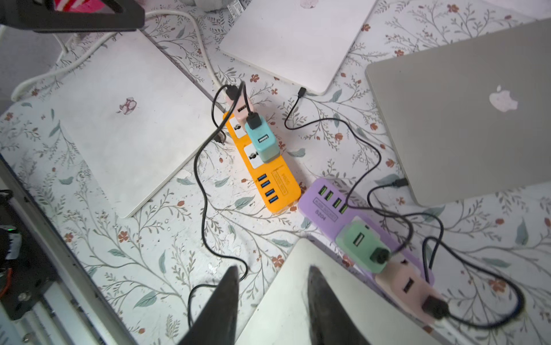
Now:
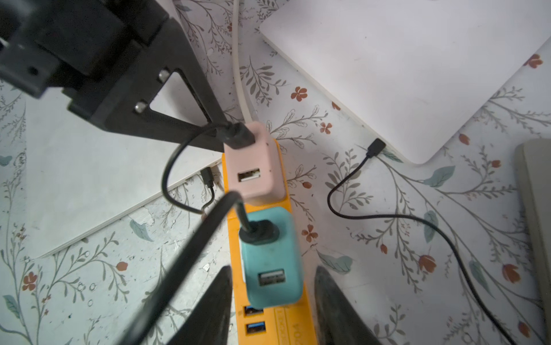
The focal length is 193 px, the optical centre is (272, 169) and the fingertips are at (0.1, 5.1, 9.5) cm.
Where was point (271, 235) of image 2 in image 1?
[257, 124]
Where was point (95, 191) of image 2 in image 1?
[149, 167]
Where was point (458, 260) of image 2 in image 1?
[351, 129]
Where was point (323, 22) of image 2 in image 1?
[256, 33]
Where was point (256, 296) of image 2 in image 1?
[258, 146]
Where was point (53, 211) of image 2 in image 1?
[125, 188]
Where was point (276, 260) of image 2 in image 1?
[263, 132]
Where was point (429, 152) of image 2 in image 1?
[326, 84]
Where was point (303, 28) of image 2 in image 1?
[245, 40]
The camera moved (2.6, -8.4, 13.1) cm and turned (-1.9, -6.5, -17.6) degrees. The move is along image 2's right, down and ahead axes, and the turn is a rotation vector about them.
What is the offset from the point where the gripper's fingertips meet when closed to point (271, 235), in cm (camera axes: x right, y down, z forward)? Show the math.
In image 1: (257, 124)
Lens distortion: small, but non-square pixels can throw off triangulation
Estimated depth: about 9.0 cm
Right of the camera: about -0.1 cm
Down from the camera: about 2.9 cm
From the fingertips = (right, down, depth) - fingertips = (-0.1, 2.9, 9.0) - (0.1, 5.1, 9.5) = (-0.2, -2.2, -0.5) cm
Between the fingers? no
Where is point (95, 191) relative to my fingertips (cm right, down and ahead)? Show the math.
In image 1: (149, 167)
Lens distortion: small
Without the rotation = (149, 167) rotated by (1.9, 6.5, 17.6) degrees = (184, 129)
Shift in x = 184 - 95 = 89 px
Pixels from centre = 184 - 272 = -88 px
Depth = (focal length * move right - pixels from centre * move ahead) / shift = (193 * 2.6 - (-88) * 13.1) / 89 = (501.8 - (-1152.8)) / 89 = 1654.6 / 89 = 18.6 cm
Right of the camera = (x - centre x) * depth / focal length = (95 - 272) * 18.6 / 193 = -17.1 cm
Down from the camera = (y - centre y) * depth / focal length = (191 - 169) * 18.6 / 193 = 2.1 cm
From the fingertips = (right, down, depth) - fingertips = (-17.1, 2.1, 18.6) - (0.1, 5.1, 9.5) = (-17.2, -3.0, 9.1) cm
Between the fingers? no
